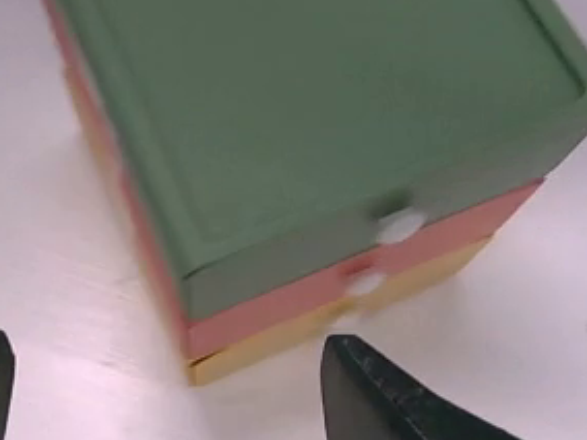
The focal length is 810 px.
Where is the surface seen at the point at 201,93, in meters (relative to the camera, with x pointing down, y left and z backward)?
(-0.050, 0.037, -0.321)

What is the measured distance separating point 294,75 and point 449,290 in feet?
0.82

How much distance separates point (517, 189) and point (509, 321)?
0.539 feet

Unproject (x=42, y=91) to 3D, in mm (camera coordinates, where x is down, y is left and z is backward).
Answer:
(-93, 181, -570)

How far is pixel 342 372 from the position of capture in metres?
0.13

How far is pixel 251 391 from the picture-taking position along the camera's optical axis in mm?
494

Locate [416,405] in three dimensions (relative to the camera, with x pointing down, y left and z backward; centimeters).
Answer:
(2.4, -1.6, -10.6)

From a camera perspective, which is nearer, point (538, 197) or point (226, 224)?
point (226, 224)

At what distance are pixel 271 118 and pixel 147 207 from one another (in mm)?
60

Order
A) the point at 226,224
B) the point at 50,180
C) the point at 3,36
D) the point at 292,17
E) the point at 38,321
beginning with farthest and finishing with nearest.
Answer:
the point at 3,36, the point at 50,180, the point at 38,321, the point at 292,17, the point at 226,224

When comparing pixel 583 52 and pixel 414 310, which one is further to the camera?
pixel 414 310

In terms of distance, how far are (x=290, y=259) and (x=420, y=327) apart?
22.0 centimetres

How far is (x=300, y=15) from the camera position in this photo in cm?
34.1

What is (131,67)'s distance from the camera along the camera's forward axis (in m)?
0.32

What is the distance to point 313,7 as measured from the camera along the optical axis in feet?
1.13

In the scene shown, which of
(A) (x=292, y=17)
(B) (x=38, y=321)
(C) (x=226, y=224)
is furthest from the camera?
(B) (x=38, y=321)

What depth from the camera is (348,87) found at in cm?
32.8

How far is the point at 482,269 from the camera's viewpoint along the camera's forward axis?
54.3 centimetres

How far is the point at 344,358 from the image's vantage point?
5.24 inches

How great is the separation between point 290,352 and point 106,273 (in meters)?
0.13

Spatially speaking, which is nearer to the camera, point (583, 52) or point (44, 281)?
point (583, 52)

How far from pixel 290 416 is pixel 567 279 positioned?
20.3 centimetres

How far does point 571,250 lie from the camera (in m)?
0.56
